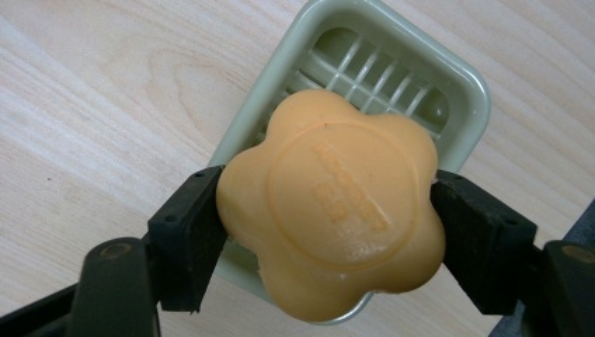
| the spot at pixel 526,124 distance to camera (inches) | 6.2 |
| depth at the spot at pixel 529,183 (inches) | 6.4 |
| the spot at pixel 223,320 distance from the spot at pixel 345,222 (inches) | 4.9 |
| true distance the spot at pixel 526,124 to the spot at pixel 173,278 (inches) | 7.0 |
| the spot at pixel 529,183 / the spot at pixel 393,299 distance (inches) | 3.8 |
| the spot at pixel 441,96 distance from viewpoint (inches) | 5.3 |
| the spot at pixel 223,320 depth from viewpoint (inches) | 6.3 |
